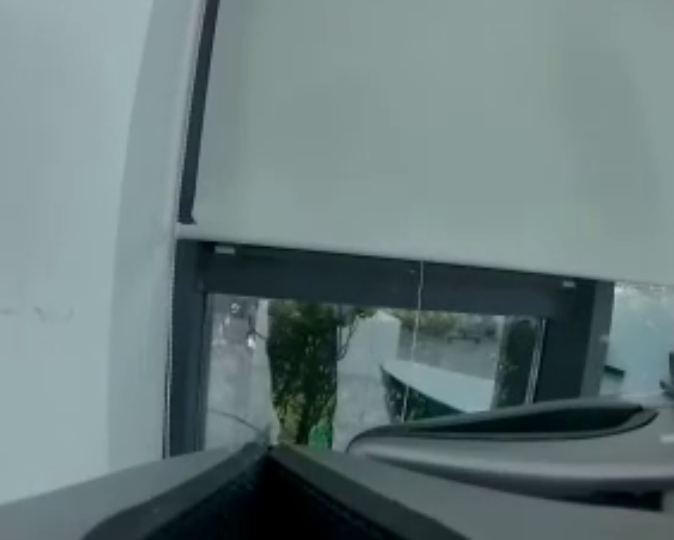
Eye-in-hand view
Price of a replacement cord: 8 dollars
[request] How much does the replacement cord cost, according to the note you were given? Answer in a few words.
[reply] 8 dollars
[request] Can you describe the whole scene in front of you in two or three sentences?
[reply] I'm looking at a dark-framed window with a pale covering pulled down over most of it, beside a white wall. Through the uncovered glass at the bottom I can see greenery and some pale surfaces outside. Grey and black objects fill the bottom of my view.
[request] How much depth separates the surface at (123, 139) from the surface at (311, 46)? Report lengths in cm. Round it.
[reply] About 21 cm.
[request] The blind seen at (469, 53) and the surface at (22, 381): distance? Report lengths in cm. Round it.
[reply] About 75 cm.
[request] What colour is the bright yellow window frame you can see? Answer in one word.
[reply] Grey
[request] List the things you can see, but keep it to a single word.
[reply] Window
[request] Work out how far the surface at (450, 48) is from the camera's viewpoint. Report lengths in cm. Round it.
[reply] About 53 cm.
